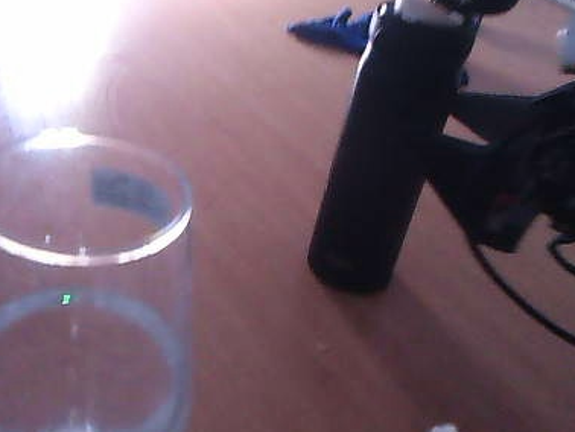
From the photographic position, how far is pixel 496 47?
98.9cm

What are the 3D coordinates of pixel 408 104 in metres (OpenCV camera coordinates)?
(0.072, -0.067, 0.417)

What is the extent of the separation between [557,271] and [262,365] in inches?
10.80

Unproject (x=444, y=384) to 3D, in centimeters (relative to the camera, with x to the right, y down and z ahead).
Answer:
(9.8, 10.5, 45.4)

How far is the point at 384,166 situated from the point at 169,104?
31.4 cm

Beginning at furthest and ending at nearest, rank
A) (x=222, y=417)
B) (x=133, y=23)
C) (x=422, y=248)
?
1. (x=133, y=23)
2. (x=422, y=248)
3. (x=222, y=417)

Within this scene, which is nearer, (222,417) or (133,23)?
(222,417)

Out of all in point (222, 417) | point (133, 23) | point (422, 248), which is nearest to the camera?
point (222, 417)

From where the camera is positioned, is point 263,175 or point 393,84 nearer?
point 393,84

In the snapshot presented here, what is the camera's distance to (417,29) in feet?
1.290

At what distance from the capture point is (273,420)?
405 mm

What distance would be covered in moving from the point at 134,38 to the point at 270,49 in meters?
0.168

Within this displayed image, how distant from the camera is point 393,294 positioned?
1.691 feet

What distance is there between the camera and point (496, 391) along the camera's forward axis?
0.458 m

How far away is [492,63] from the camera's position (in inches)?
36.96

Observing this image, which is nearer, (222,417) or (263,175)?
(222,417)

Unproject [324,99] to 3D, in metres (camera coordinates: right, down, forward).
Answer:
(0.041, -0.128, 0.758)

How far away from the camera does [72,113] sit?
63.7 cm

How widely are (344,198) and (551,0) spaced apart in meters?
0.951

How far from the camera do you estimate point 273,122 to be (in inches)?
27.30

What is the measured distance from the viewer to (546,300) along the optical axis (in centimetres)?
54.3

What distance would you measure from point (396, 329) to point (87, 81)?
411mm

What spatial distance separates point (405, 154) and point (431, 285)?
134 mm
